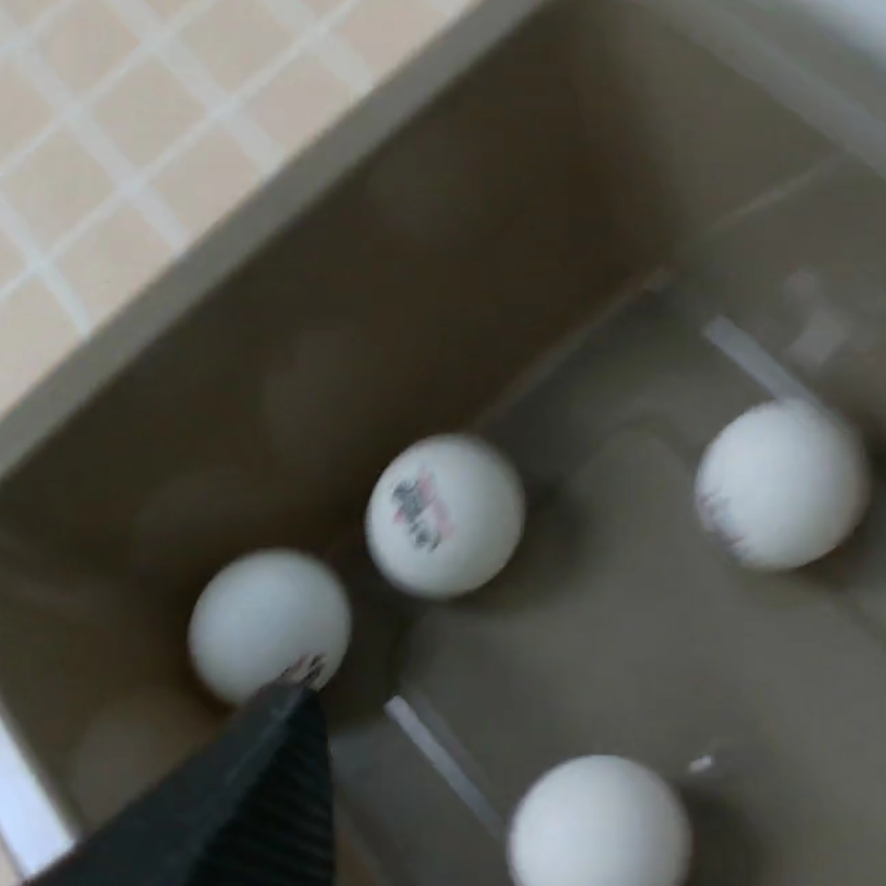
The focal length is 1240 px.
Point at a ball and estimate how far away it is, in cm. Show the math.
Pixel: (445, 513)
Edges: (385, 576), (503, 458)
Apparent size = √((503 − 385)² + (576 − 458)²) = 167 px
True size ≈ 4.5 cm
Distance from the camera = focal length × true size ÷ apparent size = 1240 × 4.5 ÷ 167 = 33.4 cm
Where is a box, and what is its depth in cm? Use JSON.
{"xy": [241, 383], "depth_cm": 31.2}
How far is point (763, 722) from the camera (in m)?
0.319
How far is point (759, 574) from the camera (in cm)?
33.5
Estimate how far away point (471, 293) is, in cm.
33.9
